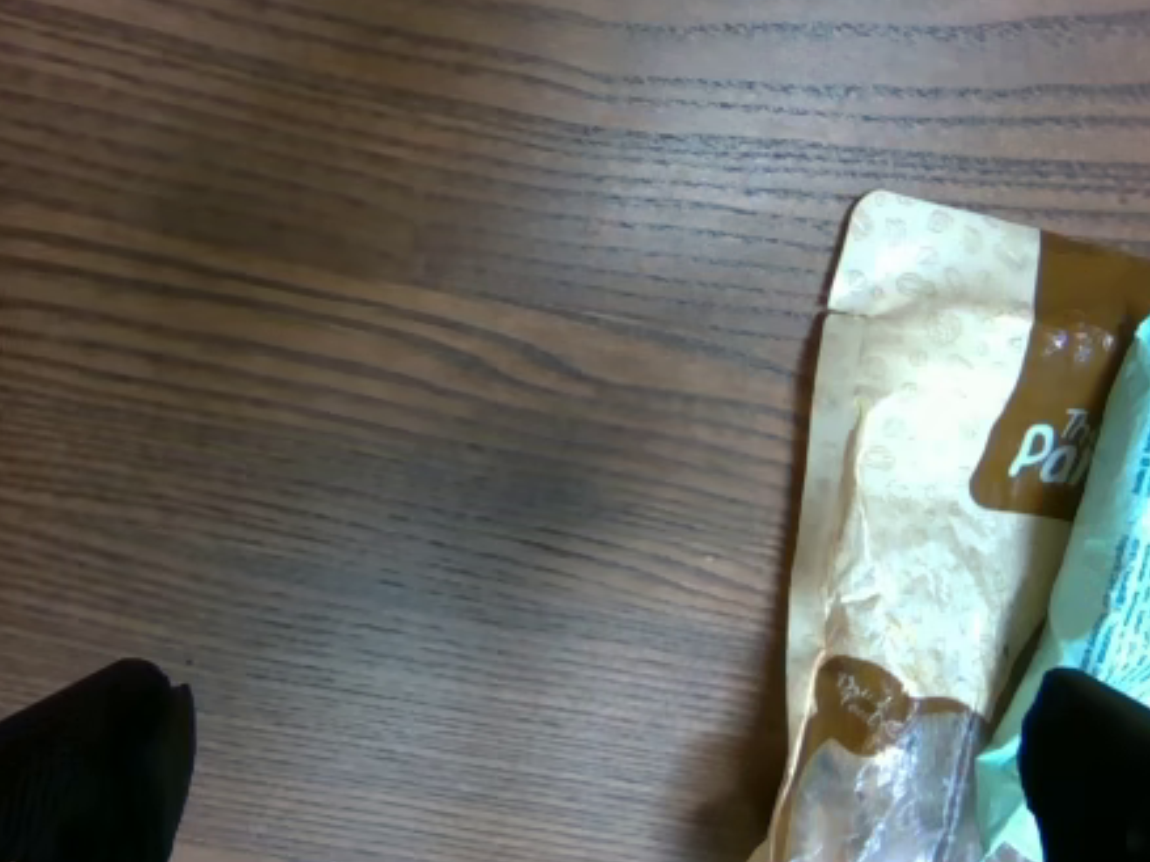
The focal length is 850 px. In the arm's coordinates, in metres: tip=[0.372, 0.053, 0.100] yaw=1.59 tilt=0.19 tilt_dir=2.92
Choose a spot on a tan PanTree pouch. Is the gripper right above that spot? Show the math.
Tan PanTree pouch: pixel (986, 315)
Where the gripper would land: (558, 432)
Gap right in the picture ≈ 0.094 m
Gap up in the picture ≈ 0.029 m
Picture right, in the arm's axes = (cos(yaw), sin(yaw)) = (cos(1.59), sin(1.59)) = (-0.019, 1.000)
Picture up, in the arm's axes = (-sin(yaw), cos(yaw)) = (-1.000, -0.019)
Move = gap right × picture right + gap up × picture up = 0.094 × (-0.019, 1.000) + 0.029 × (-1.000, -0.019) = (-0.031, 0.093) m
Target = tip + move = (0.372, 0.053) + (-0.031, 0.093) = (0.341, 0.146) m
Length of the move = √((-0.031)² + 0.093²) = 0.098 m
Lined up (within 0.02 m)? 0.098 ≥ 0.02, so no
